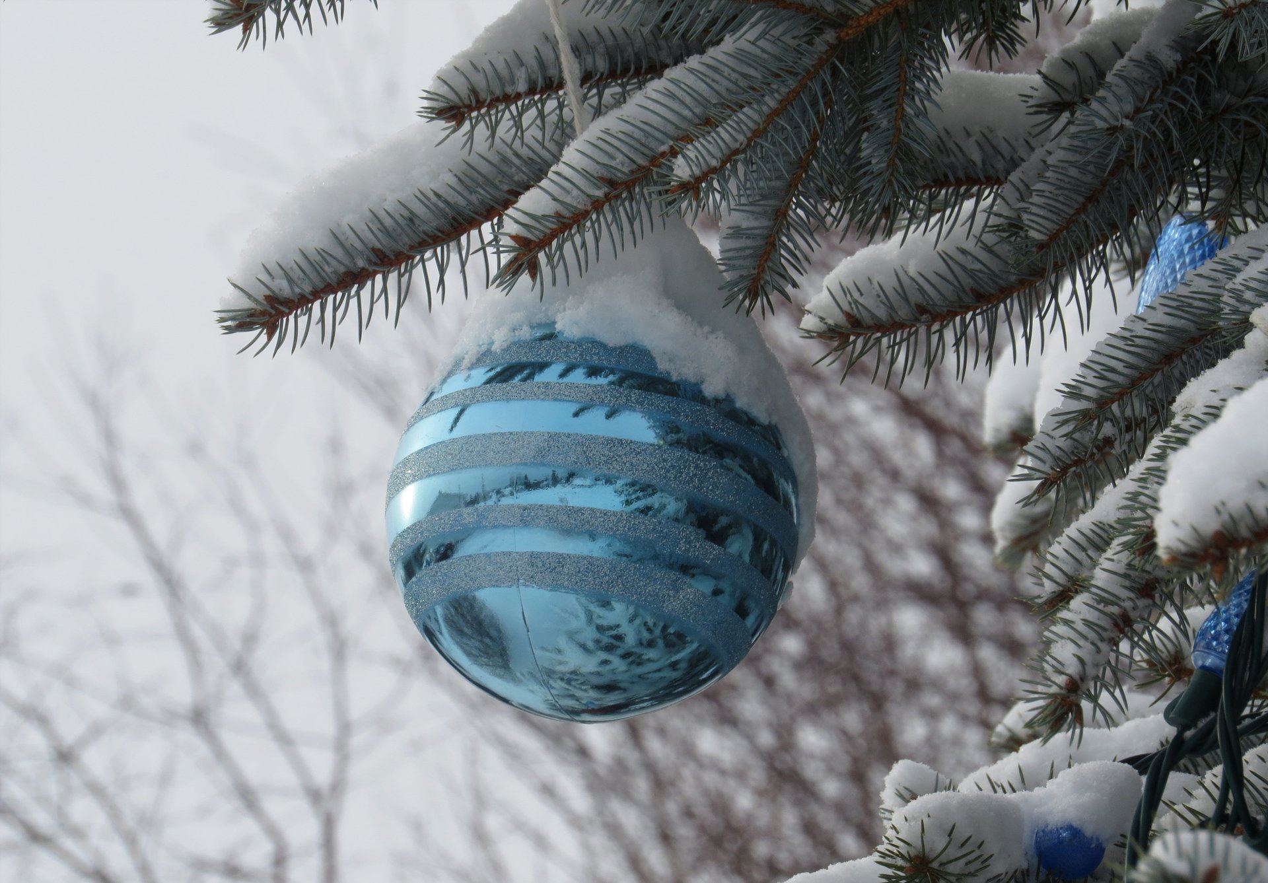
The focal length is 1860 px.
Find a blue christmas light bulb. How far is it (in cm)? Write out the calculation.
Location: (1221, 628)
Opposite edges: (1201, 668), (1252, 571)
Apparent size = √((1252 - 1201)² + (668 - 571)²) = 110 px
Physical size ≈ 2.8 cm
Depth = focal length × physical size / apparent size = 1860 × 2.8 / 110 = 47.3 cm
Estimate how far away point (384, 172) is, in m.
0.51
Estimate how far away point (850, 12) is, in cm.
47.4
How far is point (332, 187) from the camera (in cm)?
49.5
